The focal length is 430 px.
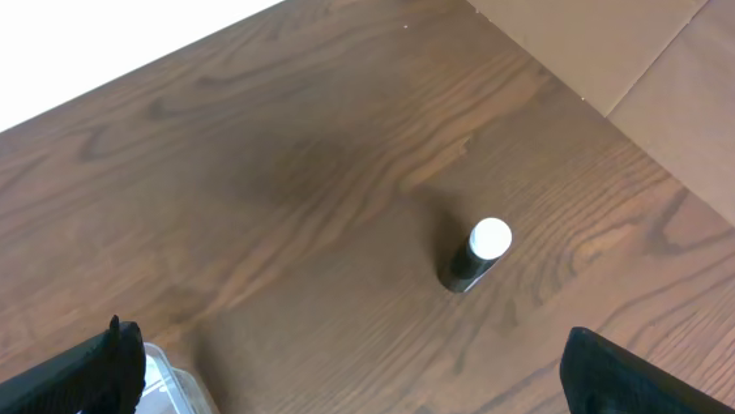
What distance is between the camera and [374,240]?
455mm

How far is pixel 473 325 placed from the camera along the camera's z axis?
0.420 metres

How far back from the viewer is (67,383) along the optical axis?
0.225ft

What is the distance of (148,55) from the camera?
544mm

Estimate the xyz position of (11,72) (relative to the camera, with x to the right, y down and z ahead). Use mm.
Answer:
(-399, -151, 453)

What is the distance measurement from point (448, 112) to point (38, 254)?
1.609 feet

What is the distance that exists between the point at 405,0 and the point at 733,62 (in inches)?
15.44

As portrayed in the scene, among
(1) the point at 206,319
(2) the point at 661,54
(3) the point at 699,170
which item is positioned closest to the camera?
(1) the point at 206,319

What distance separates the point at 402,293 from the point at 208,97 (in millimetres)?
343

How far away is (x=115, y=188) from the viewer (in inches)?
18.53

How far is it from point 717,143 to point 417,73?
0.333 m

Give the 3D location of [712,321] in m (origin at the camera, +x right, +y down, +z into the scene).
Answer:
(0.342, 0.114, 0.431)

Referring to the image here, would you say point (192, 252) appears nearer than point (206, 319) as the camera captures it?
No

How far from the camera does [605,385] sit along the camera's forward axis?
82mm

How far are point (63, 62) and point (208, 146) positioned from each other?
196 mm

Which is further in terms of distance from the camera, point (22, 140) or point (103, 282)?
point (22, 140)

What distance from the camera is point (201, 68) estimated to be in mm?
550

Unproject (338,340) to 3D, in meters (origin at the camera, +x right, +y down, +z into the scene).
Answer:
(-0.028, 0.129, 0.409)

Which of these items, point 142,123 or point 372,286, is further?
point 142,123

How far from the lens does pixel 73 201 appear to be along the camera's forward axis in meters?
0.461

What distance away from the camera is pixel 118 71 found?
0.533 metres

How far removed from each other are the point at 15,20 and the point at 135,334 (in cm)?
50.3

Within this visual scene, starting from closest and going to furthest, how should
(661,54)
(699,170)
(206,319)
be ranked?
(206,319)
(661,54)
(699,170)
